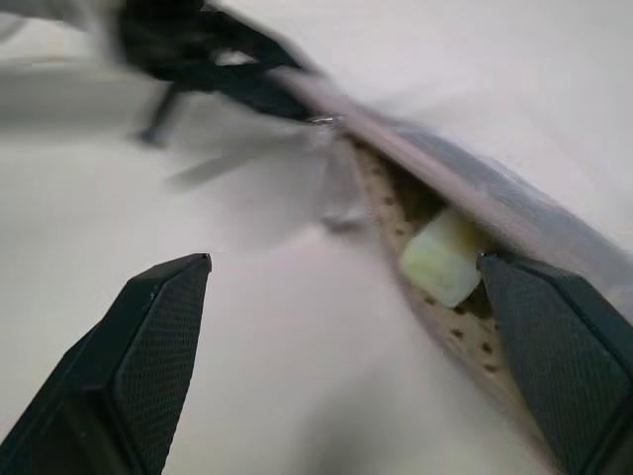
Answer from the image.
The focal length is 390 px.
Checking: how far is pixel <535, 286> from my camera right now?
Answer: Roughly 78 millimeters.
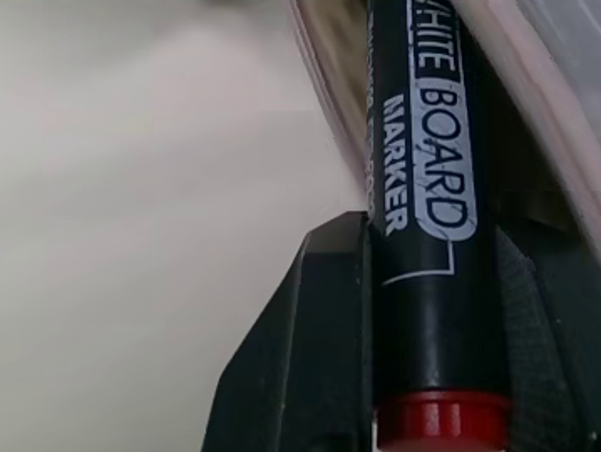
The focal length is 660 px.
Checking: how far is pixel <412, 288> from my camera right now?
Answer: Roughly 81 millimeters.
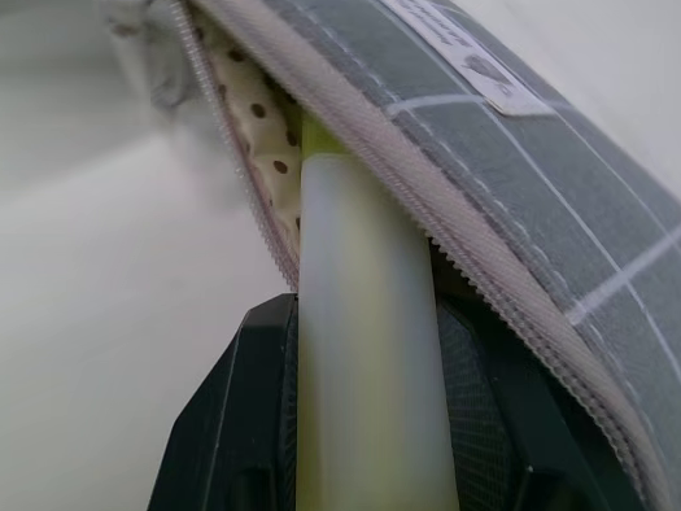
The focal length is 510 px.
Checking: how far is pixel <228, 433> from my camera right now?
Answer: Roughly 60 millimeters.
